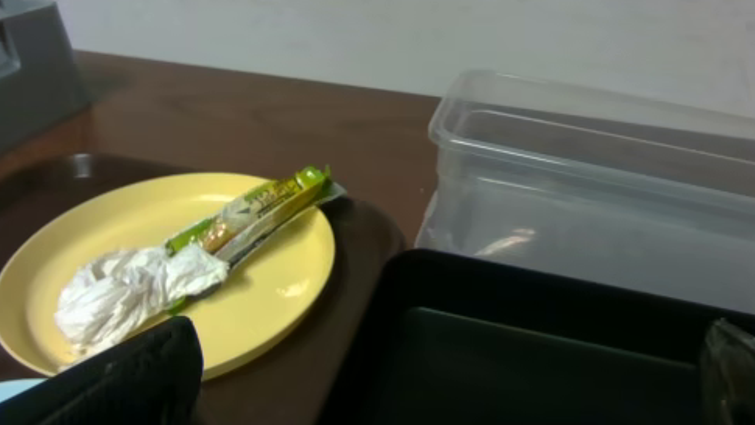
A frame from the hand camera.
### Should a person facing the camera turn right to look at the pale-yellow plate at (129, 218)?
yes

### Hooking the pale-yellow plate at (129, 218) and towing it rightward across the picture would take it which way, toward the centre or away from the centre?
toward the centre

